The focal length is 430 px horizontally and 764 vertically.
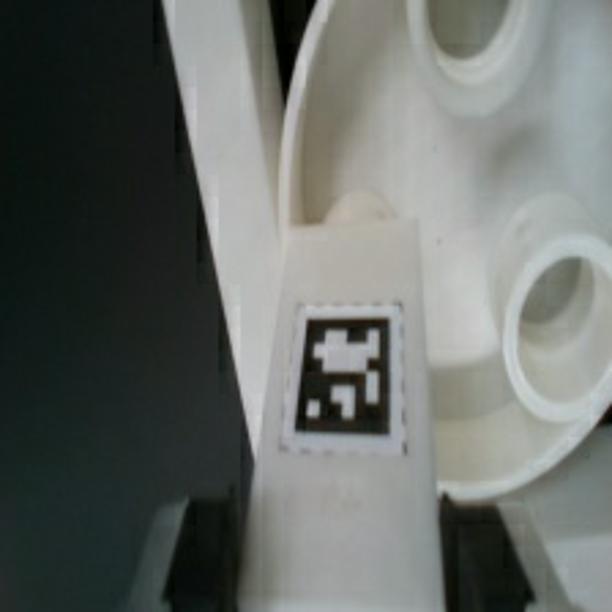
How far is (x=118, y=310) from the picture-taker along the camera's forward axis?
0.176 m

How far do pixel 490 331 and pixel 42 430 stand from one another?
19.3cm

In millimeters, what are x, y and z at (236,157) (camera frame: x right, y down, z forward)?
(-21, -23, 123)

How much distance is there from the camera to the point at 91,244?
0.558 feet

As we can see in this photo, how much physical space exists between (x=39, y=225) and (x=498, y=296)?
169 mm

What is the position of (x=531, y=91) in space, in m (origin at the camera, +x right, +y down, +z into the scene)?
(0.066, -0.035, 0.129)

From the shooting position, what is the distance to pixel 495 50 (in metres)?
0.126

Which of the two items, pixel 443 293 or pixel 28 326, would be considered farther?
pixel 28 326

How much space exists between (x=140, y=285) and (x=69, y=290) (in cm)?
3.1

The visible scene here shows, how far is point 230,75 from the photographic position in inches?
4.62

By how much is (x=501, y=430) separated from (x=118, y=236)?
0.147 m

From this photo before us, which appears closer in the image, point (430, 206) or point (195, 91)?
point (195, 91)

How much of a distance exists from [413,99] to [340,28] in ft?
0.088

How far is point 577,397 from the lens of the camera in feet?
0.426

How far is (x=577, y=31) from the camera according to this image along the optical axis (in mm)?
123

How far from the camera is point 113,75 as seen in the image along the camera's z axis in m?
0.152

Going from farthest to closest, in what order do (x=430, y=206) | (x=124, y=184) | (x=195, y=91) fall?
(x=124, y=184), (x=430, y=206), (x=195, y=91)

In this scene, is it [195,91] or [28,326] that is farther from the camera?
[28,326]

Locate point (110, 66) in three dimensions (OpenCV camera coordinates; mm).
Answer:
(-70, -46, 151)

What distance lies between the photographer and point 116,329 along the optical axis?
0.178 m

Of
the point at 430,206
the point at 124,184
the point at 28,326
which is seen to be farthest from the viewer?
the point at 28,326

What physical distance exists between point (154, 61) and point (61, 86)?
37 mm

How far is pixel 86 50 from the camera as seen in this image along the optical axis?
5.96 inches
